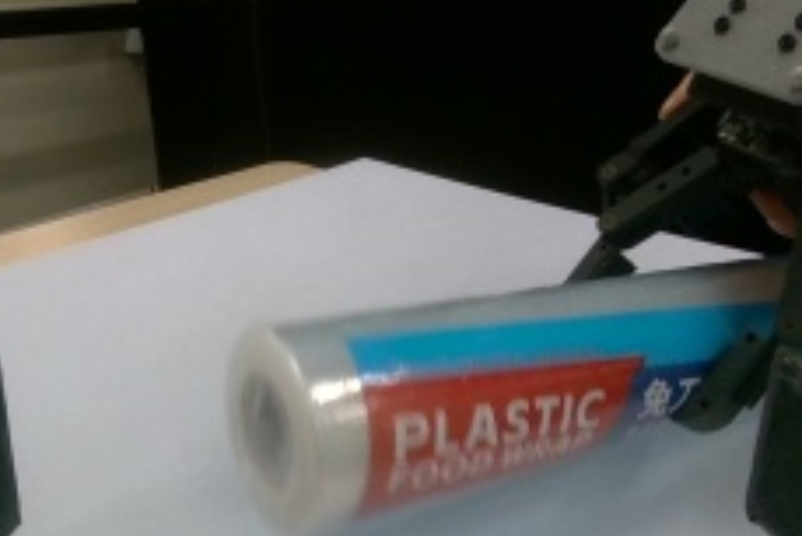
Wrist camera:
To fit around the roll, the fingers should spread 53 mm.
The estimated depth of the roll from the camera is 205 mm.
